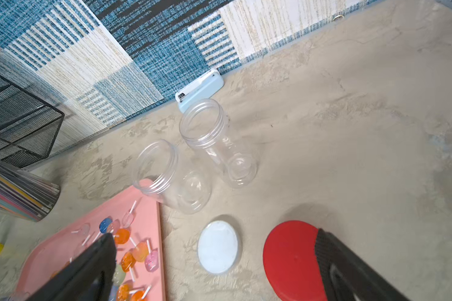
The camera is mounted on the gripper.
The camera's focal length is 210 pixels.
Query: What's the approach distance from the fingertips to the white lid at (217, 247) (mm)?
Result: about 100 millimeters
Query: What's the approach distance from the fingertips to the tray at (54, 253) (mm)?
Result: about 180 millimeters
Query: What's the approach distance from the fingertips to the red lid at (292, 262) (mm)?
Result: about 57 millimeters
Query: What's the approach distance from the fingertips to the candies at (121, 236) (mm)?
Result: about 157 millimeters
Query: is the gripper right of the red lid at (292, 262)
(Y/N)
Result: N
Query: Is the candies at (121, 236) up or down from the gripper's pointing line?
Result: down
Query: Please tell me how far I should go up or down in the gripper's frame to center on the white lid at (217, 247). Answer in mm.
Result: 140 millimeters down
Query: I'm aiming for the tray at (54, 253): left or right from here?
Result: left
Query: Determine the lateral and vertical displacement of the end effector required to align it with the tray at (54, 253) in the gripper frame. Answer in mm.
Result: 302 millimeters left; 272 millimeters down
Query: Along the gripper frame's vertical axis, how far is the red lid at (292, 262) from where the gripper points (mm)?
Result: 98 millimeters down
